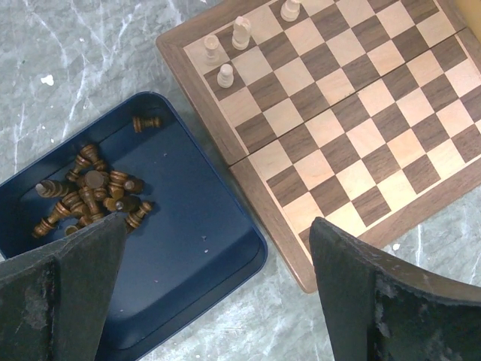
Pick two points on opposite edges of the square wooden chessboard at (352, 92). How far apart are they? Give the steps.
True size ≈ 28.4 cm
Edges: (230, 167), (463, 25)
Size in pixels = sqrt((463 - 230)^2 + (167 - 25)^2) = 273 px
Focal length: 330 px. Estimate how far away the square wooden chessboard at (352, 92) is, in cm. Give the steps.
Depth = focal length * true size / size in pixels = 330 * 28.4 / 273 = 34.3 cm
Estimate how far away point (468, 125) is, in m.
0.327
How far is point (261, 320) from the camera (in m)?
0.329
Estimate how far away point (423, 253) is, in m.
0.343
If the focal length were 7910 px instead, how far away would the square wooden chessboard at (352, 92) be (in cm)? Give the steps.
Depth = focal length * true size / size in pixels = 7910 * 28.4 / 273 = 822.9 cm
